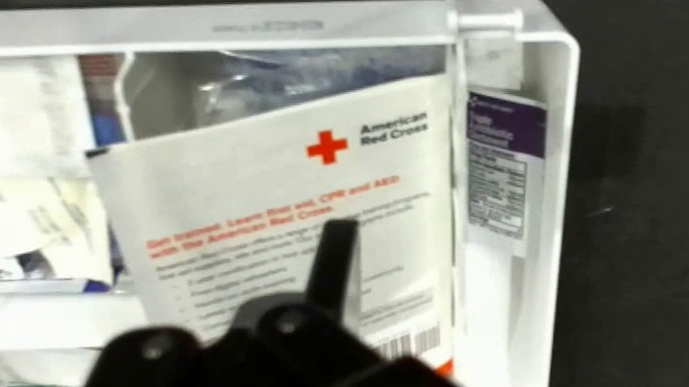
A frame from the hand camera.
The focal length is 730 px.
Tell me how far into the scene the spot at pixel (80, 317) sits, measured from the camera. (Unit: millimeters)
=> ~255 millimeters
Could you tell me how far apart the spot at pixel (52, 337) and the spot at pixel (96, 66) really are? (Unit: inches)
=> ~3.7 inches
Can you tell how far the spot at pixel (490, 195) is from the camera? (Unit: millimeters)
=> ~248 millimeters
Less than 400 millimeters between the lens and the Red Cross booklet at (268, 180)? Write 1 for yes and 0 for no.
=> 1
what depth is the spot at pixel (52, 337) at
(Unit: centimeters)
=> ~25.1 centimeters
